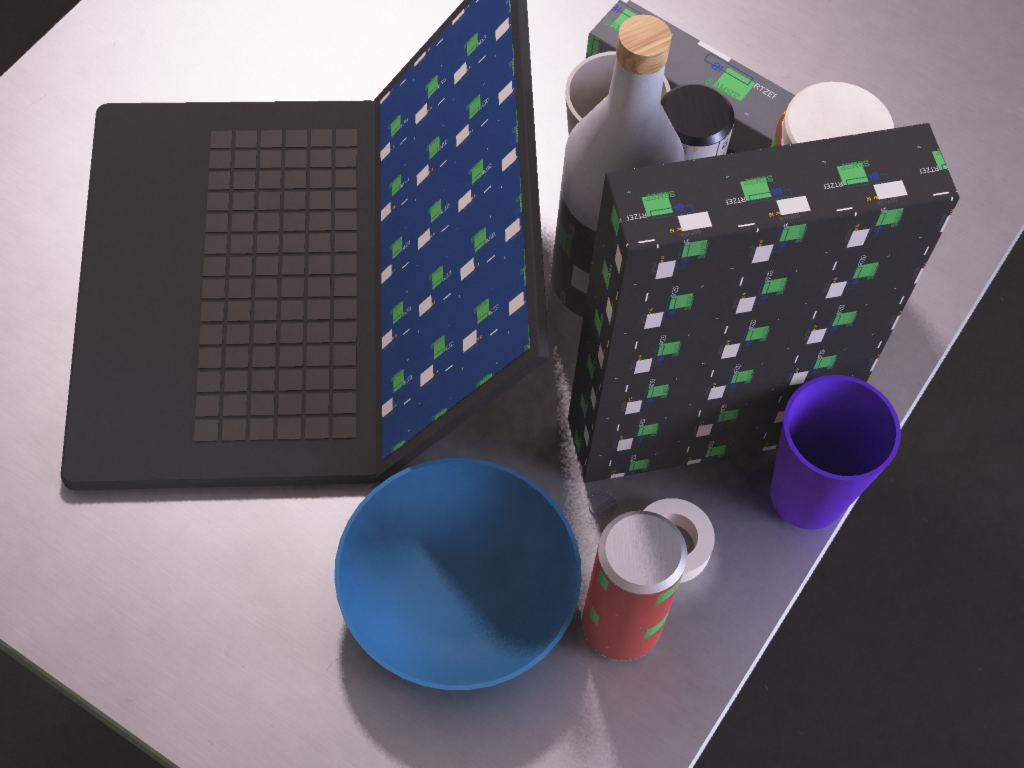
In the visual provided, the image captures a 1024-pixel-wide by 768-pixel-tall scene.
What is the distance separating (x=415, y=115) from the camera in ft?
3.806

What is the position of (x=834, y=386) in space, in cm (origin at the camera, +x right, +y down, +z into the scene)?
(21.0, 0.2, 103.0)

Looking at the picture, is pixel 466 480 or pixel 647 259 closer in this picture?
pixel 647 259

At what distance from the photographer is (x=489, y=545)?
107.0cm

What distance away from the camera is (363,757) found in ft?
3.296

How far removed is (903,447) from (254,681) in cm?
117.5

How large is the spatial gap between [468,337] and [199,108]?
348mm

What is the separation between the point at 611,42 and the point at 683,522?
39.5 centimetres

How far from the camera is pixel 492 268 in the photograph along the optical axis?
39.73 inches

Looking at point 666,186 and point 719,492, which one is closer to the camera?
point 666,186

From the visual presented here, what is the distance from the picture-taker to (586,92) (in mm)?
1174

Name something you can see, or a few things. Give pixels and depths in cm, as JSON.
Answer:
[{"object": "cup", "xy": [834, 443], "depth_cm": 108.2}, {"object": "bowl", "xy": [457, 574], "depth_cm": 106.0}]

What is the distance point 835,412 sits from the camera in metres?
1.054

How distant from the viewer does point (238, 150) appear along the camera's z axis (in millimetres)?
1204

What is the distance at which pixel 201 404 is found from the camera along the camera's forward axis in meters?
1.102

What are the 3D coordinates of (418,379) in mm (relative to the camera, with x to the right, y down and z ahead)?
(-63, -3, 1061)

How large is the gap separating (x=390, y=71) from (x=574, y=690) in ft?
1.712

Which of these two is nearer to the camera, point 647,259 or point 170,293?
point 647,259
